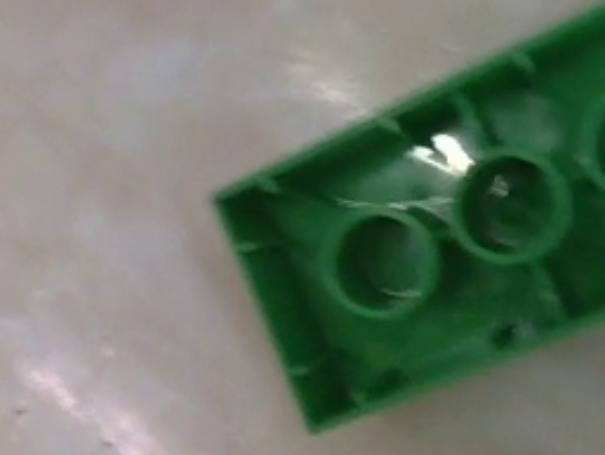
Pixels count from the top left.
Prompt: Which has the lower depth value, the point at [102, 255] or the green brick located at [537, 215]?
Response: In the depth comparison of the point at [102, 255] and the green brick located at [537, 215], the closer one is the green brick located at [537, 215].

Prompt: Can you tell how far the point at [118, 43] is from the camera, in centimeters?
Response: Relative to the camera, the point at [118, 43] sits at a depth of 14.1 cm.

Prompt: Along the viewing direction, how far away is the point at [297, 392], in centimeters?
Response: The point at [297, 392] appears at a camera distance of 11.4 cm.

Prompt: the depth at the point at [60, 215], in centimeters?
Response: The estimated depth of the point at [60, 215] from the camera is 14.4 cm.

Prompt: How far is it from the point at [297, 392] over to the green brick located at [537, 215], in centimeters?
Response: In the real scene, the point at [297, 392] and the green brick located at [537, 215] are separated by 3.6 cm, point to point.

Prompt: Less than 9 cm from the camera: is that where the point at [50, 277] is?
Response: no

